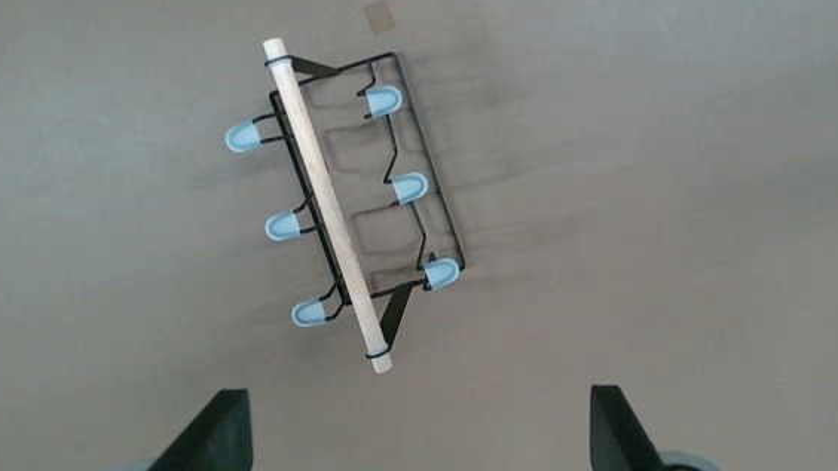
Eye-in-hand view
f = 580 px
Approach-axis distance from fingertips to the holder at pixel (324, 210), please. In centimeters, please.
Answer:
approximately 24.1 cm
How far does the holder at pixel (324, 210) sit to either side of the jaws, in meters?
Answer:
0.084 m to the left
